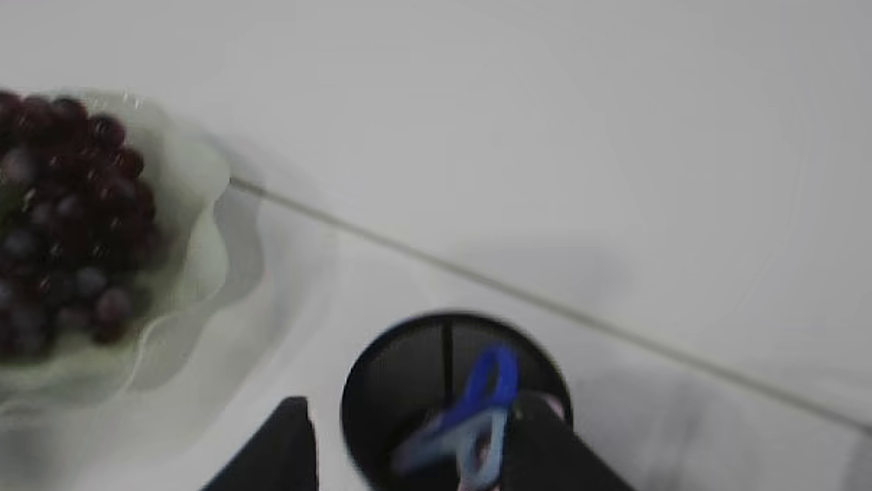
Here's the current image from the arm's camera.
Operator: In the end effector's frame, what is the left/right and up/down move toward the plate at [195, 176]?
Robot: To line the gripper up with the plate at [195, 176] in its own frame, it should move 11.4 cm left and 4.9 cm down.
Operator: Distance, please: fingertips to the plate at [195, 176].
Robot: From the end effector fingertips to the plate at [195, 176] it is 31.7 cm.
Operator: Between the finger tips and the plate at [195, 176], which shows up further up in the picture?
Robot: The plate at [195, 176] is further up in the picture.
